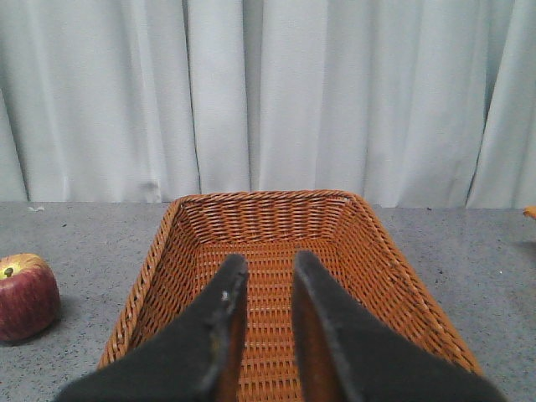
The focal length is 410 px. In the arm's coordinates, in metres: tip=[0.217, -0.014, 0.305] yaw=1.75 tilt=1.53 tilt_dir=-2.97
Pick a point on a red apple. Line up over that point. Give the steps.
Red apple: pixel (28, 288)
Going straight down, the gripper lands: below the picture
Gap right in the picture: about -0.195 m
Gap up in the picture: about 0.206 m
Picture right, in the arm's axes = (cos(yaw), sin(yaw)) = (cos(1.75), sin(1.75)) = (-0.178, 0.984)
Picture up, in the arm's axes = (-sin(yaw), cos(yaw)) = (-0.984, -0.178)
Move = gap right * picture right + gap up * picture up = -0.195 * (-0.178, 0.984) + 0.206 * (-0.984, -0.178) = (-0.168, -0.229) m
New position = tip + move = (0.217, -0.014) + (-0.168, -0.229) = (0.049, -0.243) m
Length of the move = sqrt((-0.168)^2 + (-0.229)^2) = 0.284 m
Lined up already (within 0.02 m)? 0.284 >= 0.02, so no
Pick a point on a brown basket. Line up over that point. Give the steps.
Brown basket: pixel (265, 225)
Going straight down, the gripper lands: below the picture
Gap right in the picture: about 0.011 m
Gap up in the picture: about 0.374 m
Picture right, in the arm's axes = (cos(yaw), sin(yaw)) = (cos(1.75), sin(1.75)) = (-0.178, 0.984)
Picture up, in the arm's axes = (-sin(yaw), cos(yaw)) = (-0.984, -0.178)
Move = gap right * picture right + gap up * picture up = 0.011 * (-0.178, 0.984) + 0.374 * (-0.984, -0.178) = (-0.370, -0.056) m
New position = tip + move = (0.217, -0.014) + (-0.370, -0.056) = (-0.153, -0.070) m
Length of the move = sqrt((-0.370)^2 + (-0.056)^2) = 0.374 m
Lined up already (within 0.02 m)? 0.374 >= 0.02, so no
